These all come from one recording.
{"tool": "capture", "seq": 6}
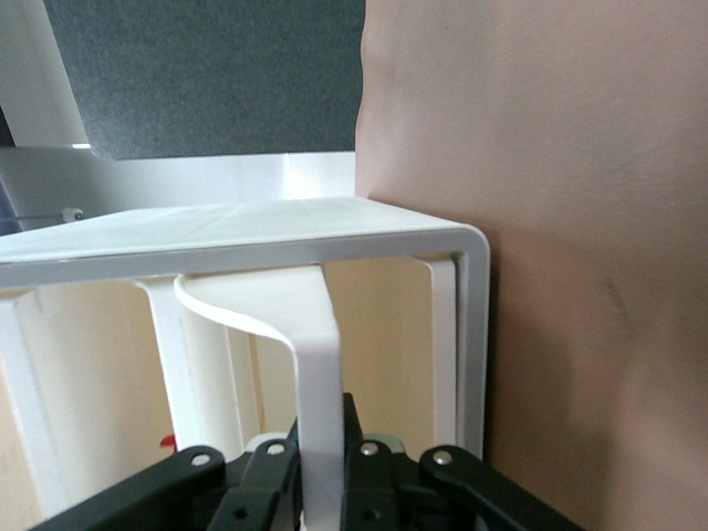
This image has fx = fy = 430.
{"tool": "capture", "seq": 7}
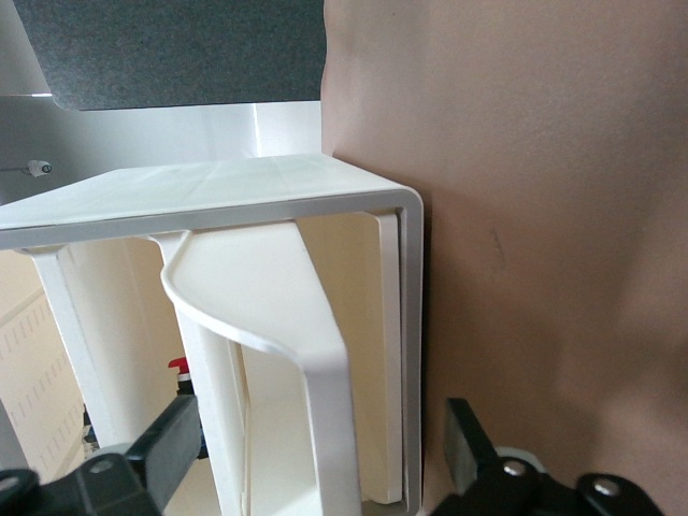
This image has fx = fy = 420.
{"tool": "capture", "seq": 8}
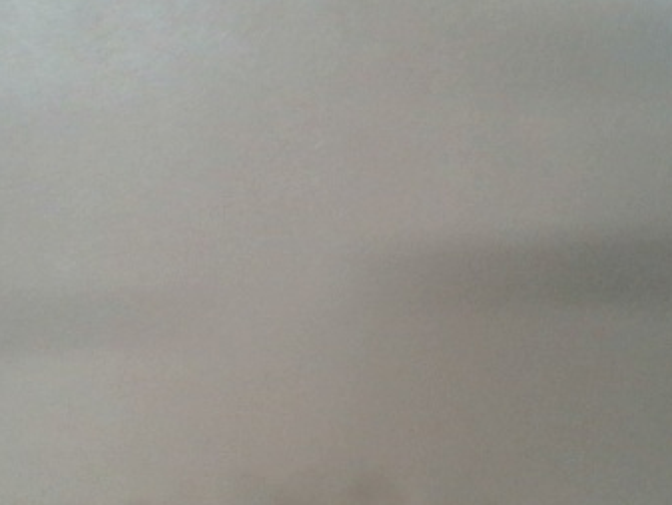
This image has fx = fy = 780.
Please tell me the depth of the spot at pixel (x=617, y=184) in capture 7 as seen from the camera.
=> 4.9 inches
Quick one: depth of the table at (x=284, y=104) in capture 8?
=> 14.2 inches
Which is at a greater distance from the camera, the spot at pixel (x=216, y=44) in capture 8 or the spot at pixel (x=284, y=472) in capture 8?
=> the spot at pixel (x=284, y=472) in capture 8
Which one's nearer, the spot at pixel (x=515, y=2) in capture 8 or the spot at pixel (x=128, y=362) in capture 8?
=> the spot at pixel (x=515, y=2) in capture 8
